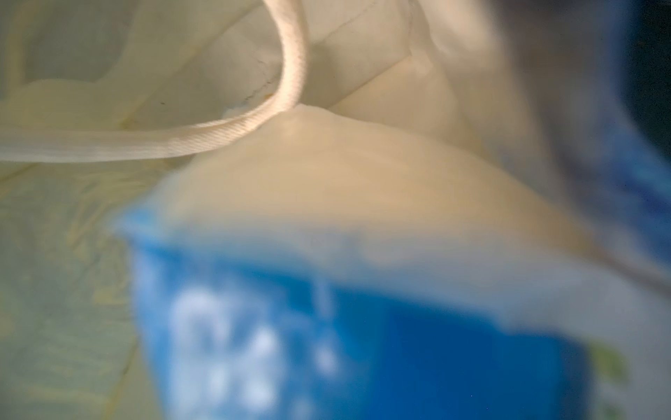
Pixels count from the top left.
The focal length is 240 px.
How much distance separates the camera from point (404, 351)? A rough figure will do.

0.07 metres

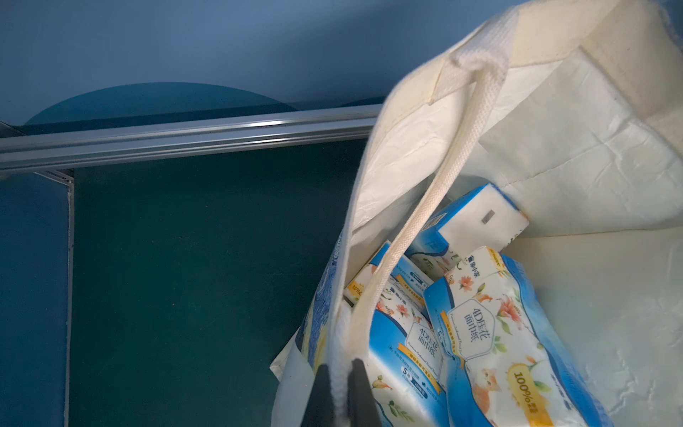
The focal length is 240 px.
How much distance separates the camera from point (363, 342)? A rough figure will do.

0.09 metres

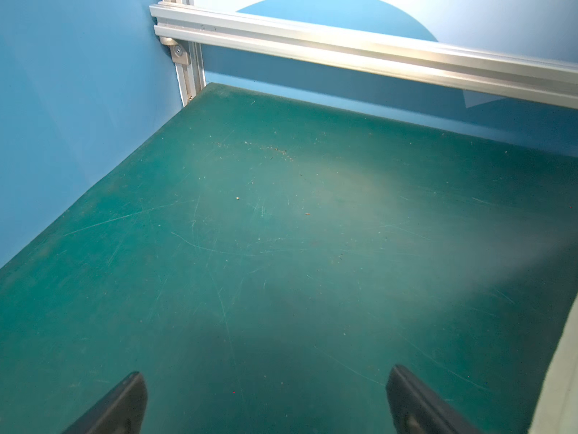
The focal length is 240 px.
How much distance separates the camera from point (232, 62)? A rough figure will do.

0.36 metres

